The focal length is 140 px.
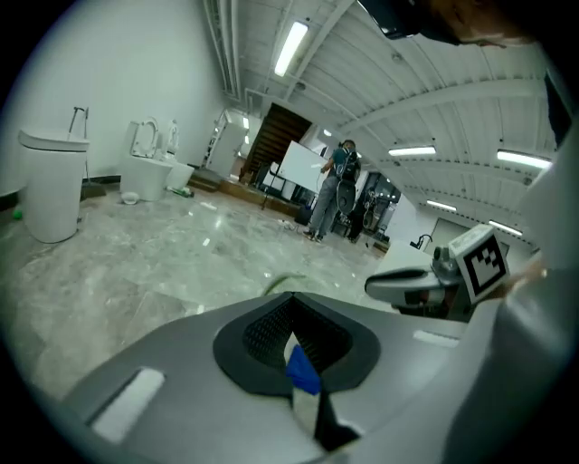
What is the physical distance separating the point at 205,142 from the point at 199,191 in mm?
2167

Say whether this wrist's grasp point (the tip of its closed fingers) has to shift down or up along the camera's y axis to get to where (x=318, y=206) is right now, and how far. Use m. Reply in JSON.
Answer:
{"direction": "up", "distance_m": 0.376}

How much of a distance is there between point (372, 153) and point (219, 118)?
469.9 centimetres

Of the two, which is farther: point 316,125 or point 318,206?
point 316,125

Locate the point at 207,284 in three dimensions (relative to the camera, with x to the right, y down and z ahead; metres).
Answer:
(-0.393, 0.266, 0.553)

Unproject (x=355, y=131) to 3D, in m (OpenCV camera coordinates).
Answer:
(1.708, -2.538, 2.991)

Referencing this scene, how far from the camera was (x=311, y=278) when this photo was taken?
0.987m

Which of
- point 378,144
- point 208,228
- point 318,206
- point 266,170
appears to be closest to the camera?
point 208,228

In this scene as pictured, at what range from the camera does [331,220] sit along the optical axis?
2113 millimetres

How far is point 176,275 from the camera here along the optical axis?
0.496m

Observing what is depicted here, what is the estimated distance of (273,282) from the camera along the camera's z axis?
780 mm

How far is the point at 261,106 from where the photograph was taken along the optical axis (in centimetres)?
299.5

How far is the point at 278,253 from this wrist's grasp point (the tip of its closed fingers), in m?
1.092

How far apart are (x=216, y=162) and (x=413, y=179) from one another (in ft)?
22.231

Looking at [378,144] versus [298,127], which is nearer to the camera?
[378,144]

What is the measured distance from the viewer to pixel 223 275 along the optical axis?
2.130 ft

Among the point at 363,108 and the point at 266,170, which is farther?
the point at 266,170

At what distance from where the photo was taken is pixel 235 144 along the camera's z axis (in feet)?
13.462

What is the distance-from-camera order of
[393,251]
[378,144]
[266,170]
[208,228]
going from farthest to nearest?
[266,170]
[378,144]
[393,251]
[208,228]

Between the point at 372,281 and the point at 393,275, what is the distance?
0.117 feet

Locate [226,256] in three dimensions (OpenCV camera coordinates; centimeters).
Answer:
(-41.7, 19.0, 81.7)

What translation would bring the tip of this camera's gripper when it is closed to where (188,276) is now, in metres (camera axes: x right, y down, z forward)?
(-0.492, 0.179, 0.422)

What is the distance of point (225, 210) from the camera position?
1718 millimetres

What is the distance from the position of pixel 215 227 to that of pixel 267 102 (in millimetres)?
3590

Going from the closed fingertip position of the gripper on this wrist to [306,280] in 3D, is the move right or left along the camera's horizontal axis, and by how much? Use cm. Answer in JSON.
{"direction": "right", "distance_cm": 9.7}

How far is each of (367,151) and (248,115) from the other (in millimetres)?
4052

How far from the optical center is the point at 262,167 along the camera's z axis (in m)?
4.577
